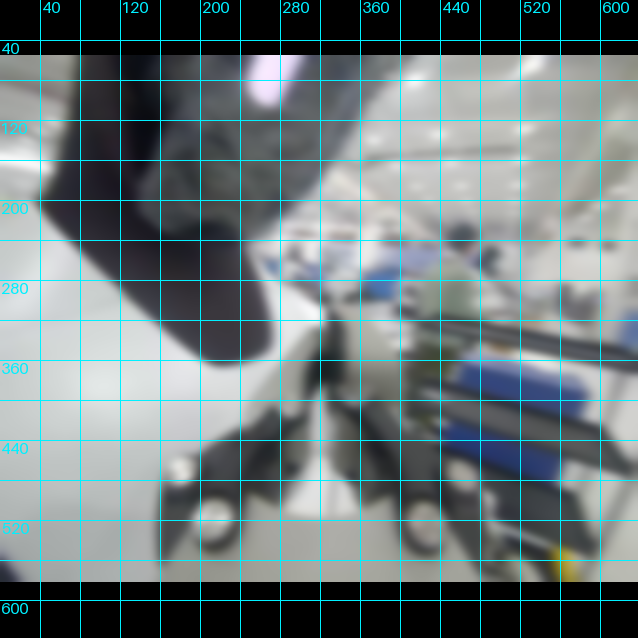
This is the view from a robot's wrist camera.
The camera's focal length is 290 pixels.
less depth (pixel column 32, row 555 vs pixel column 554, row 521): pixel column 32, row 555
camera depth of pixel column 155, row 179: 0.136 m
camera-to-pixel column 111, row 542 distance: 0.125 m
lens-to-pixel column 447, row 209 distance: 6.248 m
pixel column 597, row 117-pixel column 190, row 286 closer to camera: pixel column 190, row 286
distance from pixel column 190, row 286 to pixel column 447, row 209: 7.099 m
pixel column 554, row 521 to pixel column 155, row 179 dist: 1.716 m
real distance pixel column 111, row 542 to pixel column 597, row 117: 5.711 m
